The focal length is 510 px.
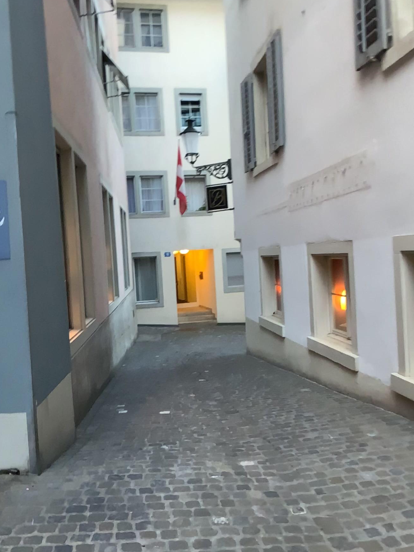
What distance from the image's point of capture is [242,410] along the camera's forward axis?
4971 millimetres

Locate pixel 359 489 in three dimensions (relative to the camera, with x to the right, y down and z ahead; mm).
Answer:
(878, 1226, 2936)

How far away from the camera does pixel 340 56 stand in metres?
4.94

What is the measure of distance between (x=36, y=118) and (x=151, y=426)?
106 inches

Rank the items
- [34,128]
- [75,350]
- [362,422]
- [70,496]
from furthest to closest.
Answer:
[75,350] > [362,422] > [34,128] > [70,496]

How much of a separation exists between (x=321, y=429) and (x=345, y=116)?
2965 millimetres

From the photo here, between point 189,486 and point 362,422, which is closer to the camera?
point 189,486

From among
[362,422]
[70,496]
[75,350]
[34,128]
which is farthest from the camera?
[75,350]

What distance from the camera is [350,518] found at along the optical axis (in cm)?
263

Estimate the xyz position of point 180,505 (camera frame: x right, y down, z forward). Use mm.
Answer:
(-146, 1255, 2786)

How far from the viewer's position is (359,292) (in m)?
4.96

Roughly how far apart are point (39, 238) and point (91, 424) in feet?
6.23

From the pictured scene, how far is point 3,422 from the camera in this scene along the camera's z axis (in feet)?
10.6

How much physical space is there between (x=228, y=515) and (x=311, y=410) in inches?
88.3

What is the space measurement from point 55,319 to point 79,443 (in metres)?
0.99

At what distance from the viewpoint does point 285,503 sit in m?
2.82

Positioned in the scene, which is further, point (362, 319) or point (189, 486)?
point (362, 319)

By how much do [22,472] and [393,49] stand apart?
4.06 metres

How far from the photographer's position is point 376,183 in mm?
4471

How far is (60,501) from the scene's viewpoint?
2.83 meters

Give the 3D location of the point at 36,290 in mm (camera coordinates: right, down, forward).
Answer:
(-1151, 99, 3428)

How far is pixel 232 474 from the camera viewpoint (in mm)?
3240

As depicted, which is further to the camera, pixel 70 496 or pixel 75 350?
pixel 75 350
